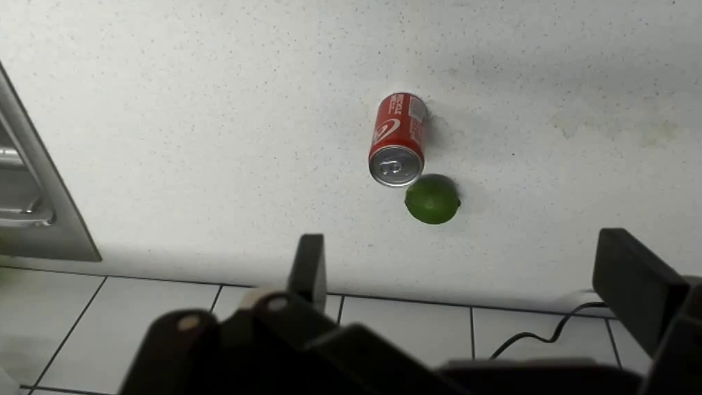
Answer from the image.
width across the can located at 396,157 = 49mm
